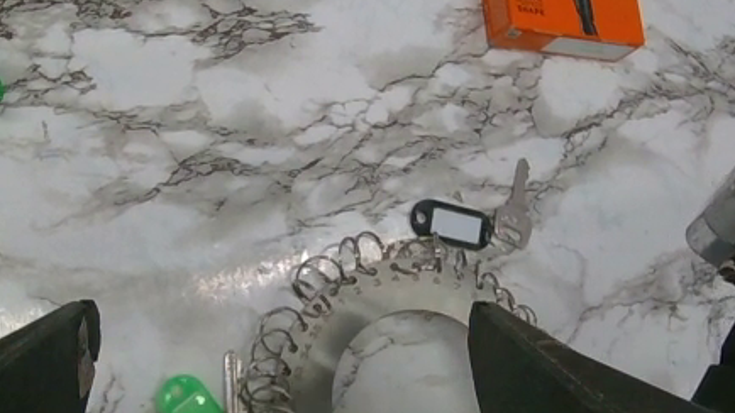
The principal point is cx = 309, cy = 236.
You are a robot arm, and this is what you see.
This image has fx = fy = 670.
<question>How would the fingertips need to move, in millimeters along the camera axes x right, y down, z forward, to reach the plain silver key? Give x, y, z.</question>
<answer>(121, -37, 225)</answer>
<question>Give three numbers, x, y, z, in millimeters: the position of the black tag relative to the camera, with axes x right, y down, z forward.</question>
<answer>(75, -7, 355)</answer>
